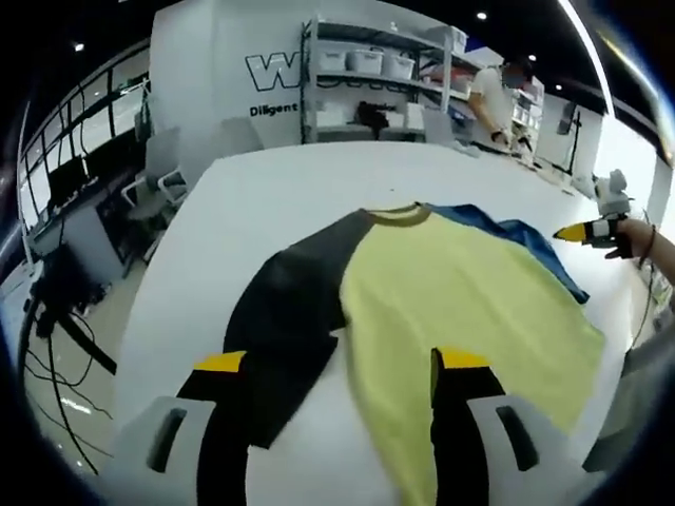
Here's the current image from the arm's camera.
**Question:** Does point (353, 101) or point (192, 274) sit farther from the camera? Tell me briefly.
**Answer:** point (353, 101)

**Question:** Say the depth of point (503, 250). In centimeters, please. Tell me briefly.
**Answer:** Depth: 26.6 cm.

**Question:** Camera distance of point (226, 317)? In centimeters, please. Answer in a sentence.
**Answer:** It's 18.9 cm away.

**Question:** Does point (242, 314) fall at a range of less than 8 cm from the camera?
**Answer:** No.

